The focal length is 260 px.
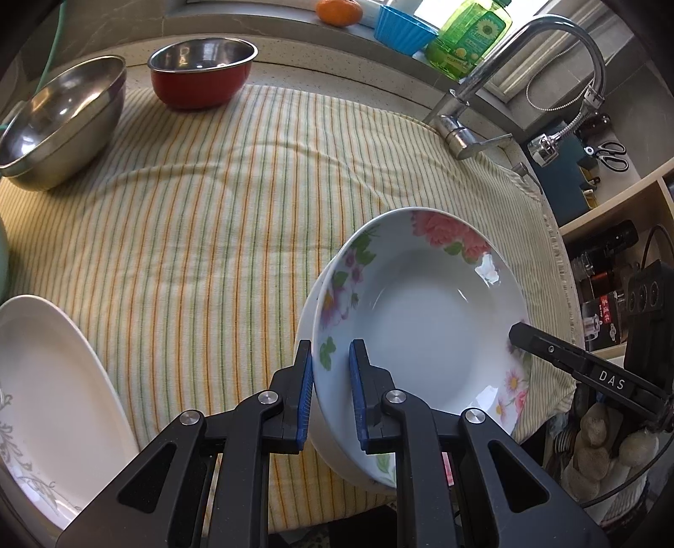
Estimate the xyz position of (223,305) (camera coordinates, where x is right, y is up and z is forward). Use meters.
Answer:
(-0.070, -0.016, 0.155)

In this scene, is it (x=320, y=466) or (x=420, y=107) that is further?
(x=420, y=107)

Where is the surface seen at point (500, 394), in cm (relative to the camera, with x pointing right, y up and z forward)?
(12.6, -8.6, 15.2)

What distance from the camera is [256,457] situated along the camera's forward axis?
2.04 inches

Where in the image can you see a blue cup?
(400, 28)

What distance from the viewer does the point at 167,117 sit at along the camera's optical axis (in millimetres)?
175

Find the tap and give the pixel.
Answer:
(483, 73)

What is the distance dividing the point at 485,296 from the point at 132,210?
0.28 metres

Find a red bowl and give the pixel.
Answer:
(202, 71)

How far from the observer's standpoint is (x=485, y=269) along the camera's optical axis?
0.18 m

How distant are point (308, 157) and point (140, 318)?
0.602 feet

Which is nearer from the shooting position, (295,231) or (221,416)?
(221,416)

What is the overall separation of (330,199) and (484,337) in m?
0.17

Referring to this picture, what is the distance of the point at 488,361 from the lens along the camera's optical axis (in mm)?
167

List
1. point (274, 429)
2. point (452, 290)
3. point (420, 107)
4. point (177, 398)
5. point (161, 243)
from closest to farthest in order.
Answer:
point (274, 429), point (177, 398), point (161, 243), point (452, 290), point (420, 107)

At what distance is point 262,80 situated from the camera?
0.922 ft

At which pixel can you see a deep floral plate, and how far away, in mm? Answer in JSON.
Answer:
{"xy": [426, 312], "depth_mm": 164}

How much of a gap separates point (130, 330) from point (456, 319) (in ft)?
0.73

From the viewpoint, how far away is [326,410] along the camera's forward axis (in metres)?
0.10

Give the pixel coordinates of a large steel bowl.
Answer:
(63, 118)

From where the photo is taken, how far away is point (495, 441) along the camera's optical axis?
0.05 m

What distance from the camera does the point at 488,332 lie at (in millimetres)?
174
